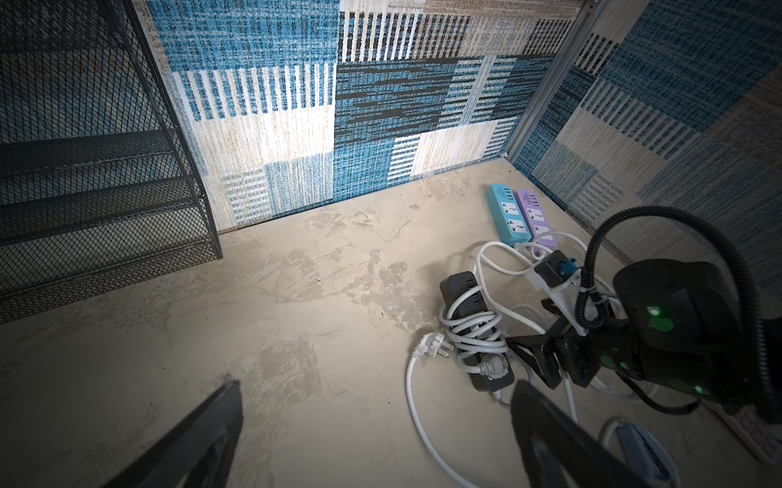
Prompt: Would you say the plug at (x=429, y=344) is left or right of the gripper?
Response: right

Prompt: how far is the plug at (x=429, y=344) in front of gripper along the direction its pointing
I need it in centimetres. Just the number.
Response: 23.6

